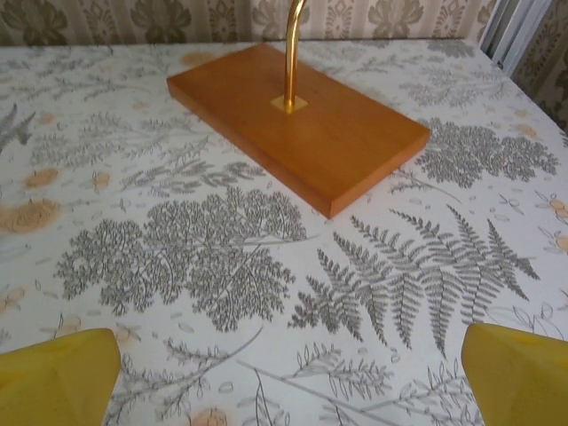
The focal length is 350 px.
* **camera range to the surface at (230, 400) (cm):** 16.5
* **straight-line distance the surface at (219, 259) to the surface at (50, 281) (cm):** 10.0
* **closest to lens, the surface at (219, 259) or the surface at (457, 181):** surface at (219, 259)
* **farther target (the surface at (507, 306), the surface at (21, 364)):** surface at (507, 306)
* **depth order the surface at (50, 281) vs the surface at (104, 97) - farther:** surface at (104, 97)
